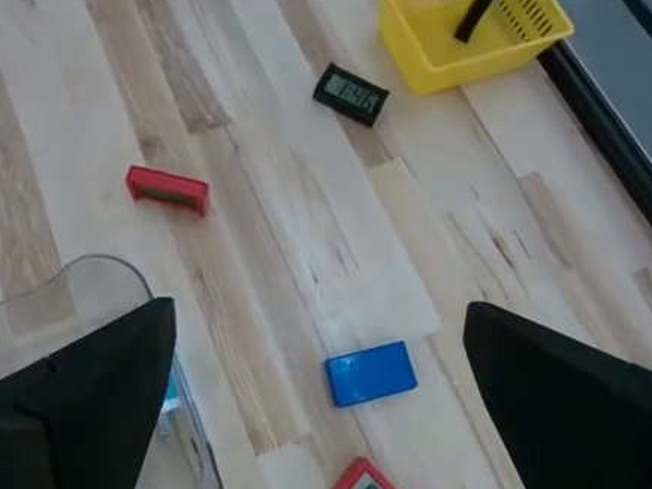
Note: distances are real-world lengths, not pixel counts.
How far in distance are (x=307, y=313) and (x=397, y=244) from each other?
0.324ft

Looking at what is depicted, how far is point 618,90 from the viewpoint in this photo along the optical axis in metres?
1.899

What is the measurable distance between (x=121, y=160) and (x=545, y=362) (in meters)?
0.386

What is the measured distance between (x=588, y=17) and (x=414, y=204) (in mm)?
2025

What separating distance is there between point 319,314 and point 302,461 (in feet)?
0.353

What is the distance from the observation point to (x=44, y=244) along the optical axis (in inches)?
14.20

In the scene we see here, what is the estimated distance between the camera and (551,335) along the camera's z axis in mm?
90

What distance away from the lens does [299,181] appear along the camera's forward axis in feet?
1.380

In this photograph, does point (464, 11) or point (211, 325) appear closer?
point (211, 325)

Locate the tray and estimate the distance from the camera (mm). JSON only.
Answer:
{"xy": [474, 29], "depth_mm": 511}

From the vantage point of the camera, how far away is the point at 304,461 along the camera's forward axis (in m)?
0.350

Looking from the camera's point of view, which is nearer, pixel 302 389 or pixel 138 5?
pixel 302 389

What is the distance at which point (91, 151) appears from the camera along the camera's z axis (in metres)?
0.392

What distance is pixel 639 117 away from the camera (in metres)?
1.873

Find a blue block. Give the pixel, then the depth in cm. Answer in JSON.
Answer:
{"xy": [371, 373], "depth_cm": 36.4}

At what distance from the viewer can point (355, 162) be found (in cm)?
43.7

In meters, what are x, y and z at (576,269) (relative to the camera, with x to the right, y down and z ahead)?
(0.217, 0.022, 0.445)

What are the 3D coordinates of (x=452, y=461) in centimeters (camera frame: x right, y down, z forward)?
(9.3, 16.1, 37.2)
